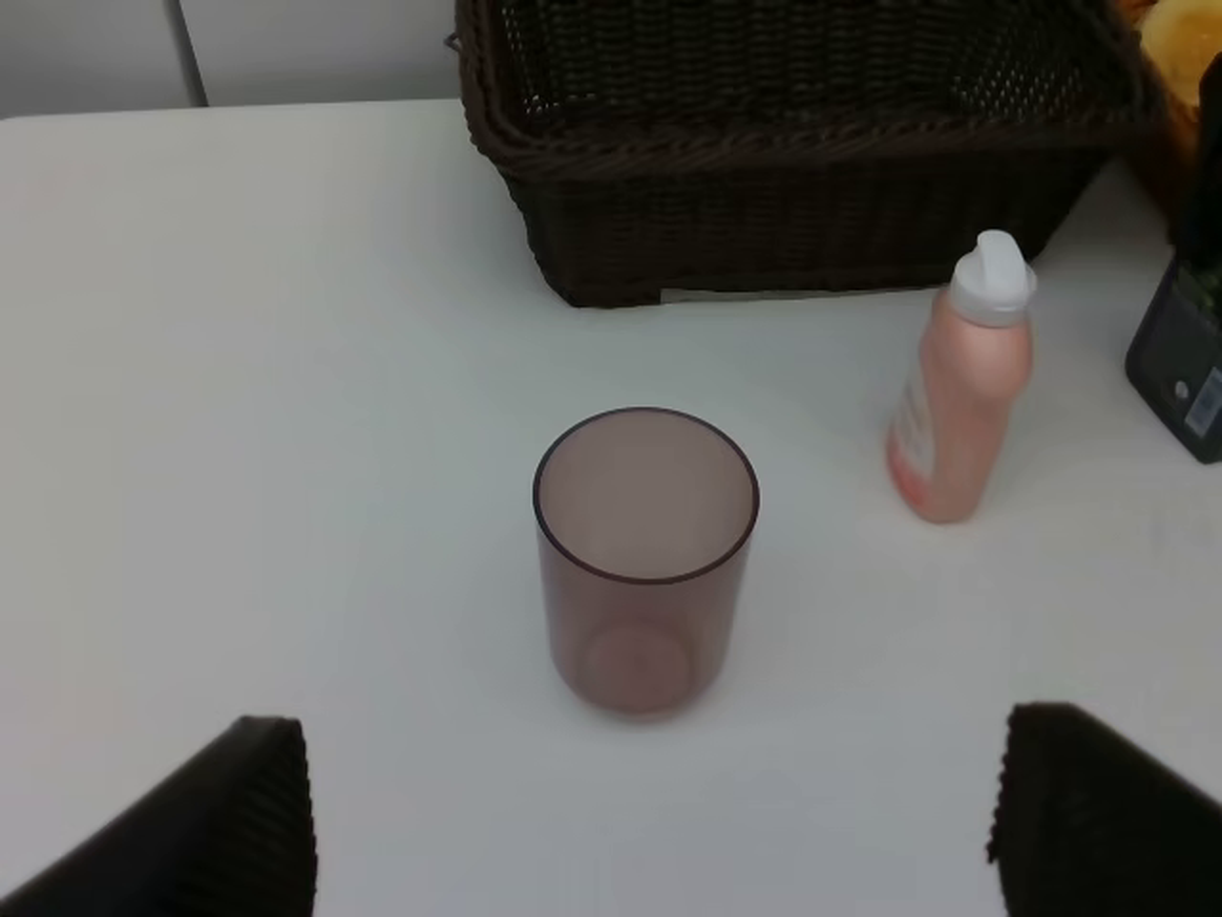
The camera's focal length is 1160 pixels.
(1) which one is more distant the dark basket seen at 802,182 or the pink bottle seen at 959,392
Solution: the dark basket
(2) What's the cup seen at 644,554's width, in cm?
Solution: approximately 6.2 cm
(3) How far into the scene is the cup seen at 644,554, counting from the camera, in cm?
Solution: approximately 41.3 cm
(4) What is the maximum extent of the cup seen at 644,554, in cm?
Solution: approximately 10.9 cm
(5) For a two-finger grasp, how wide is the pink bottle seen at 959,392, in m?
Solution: approximately 0.040 m
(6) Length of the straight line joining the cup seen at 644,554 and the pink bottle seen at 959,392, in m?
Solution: approximately 0.129 m
